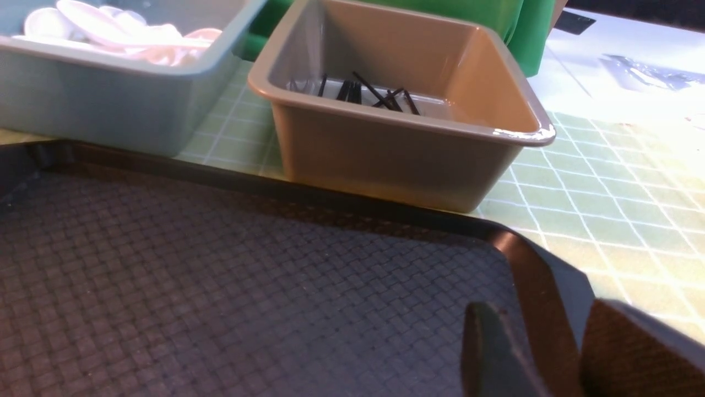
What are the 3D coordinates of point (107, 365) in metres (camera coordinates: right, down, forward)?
(-0.120, 0.074, 0.236)

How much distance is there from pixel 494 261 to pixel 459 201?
0.06 m

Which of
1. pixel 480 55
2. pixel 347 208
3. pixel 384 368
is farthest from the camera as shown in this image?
pixel 480 55

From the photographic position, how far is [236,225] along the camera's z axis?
1.087 ft

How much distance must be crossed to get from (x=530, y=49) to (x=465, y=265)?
0.42 meters

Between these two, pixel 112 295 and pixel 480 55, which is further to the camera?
pixel 480 55

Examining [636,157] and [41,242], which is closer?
[41,242]

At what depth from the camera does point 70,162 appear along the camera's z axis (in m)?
0.36

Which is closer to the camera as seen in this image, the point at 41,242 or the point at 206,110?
the point at 41,242

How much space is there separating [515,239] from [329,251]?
0.13 m

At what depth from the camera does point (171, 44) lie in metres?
0.45

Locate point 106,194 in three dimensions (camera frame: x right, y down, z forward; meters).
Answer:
(-0.172, -0.009, 0.337)

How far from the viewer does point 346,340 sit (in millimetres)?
269

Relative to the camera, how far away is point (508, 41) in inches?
24.79

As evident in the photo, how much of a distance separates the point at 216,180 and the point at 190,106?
0.06 meters

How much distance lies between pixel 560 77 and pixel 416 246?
514mm

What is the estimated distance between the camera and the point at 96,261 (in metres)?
0.29

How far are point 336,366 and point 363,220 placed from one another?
126 mm

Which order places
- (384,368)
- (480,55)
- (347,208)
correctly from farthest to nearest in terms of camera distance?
(480,55) > (347,208) > (384,368)

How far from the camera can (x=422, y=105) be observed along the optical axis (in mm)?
577

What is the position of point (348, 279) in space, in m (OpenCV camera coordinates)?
(-0.008, 0.044, 0.306)

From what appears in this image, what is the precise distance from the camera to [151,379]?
0.23m

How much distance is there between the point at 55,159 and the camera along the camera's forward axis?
345mm
